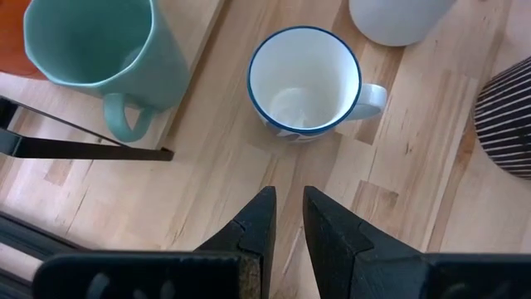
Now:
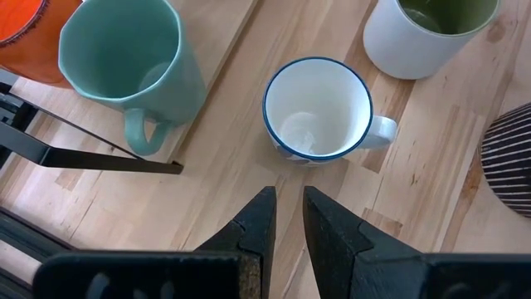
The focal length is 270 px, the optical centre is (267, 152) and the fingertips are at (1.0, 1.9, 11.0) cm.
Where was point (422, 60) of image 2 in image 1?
[411, 24]
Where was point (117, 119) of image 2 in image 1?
[97, 106]
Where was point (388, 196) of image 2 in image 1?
[383, 167]
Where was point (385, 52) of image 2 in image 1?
[371, 19]
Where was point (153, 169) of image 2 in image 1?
[141, 156]
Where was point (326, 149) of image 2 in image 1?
[316, 122]
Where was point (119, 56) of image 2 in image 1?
[92, 40]
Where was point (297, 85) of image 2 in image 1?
[283, 57]
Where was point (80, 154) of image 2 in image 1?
[55, 143]
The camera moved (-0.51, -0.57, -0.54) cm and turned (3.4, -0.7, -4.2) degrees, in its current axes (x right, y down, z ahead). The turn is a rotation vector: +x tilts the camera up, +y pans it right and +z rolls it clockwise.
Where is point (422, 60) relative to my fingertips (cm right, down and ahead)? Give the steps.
In image 1: (411, 24)
Lens distortion: small
Corrected for the turn = (411, 24) rotated by (-3.4, 0.7, 4.2) degrees = (420, 53)
Parallax in y = 53 - 60 = -7 px, too small to triangulate
Depth ≈ 26.6 cm
Right of the camera ≈ 15.5 cm
Down from the camera ≈ -9.2 cm
From the fingertips = (right, down, depth) - fingertips = (15.5, -9.2, 26.6) - (1.0, 1.9, 11.0) = (14.5, -11.1, 15.6) cm
Between the fingers? no
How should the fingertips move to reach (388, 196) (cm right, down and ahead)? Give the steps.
In image 1: (383, 167)
Lens distortion: small
Corrected for the turn = (383, 167) rotated by (-3.4, 0.7, 4.2) degrees = (386, 192)
Parallax in y = 192 - 196 = -4 px, too small to triangulate
Depth ≈ 29.5 cm
Right of the camera ≈ 13.4 cm
Down from the camera ≈ 4.9 cm
From the fingertips = (right, down, depth) - fingertips = (13.4, 4.9, 29.5) - (1.0, 1.9, 11.0) = (12.4, 3.0, 18.5) cm
Between the fingers? no
